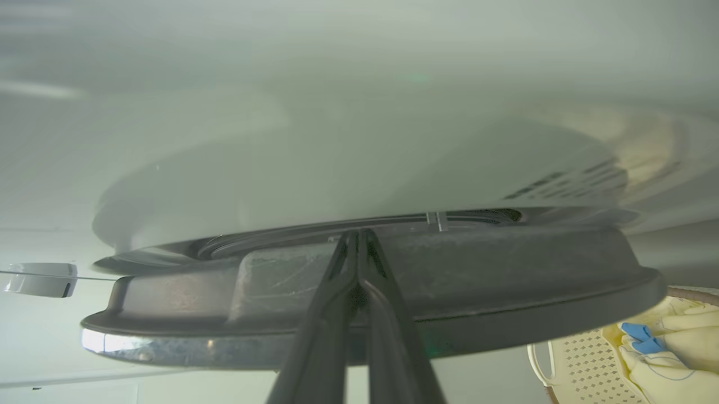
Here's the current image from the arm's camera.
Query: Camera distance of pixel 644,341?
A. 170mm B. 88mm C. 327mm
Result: C.
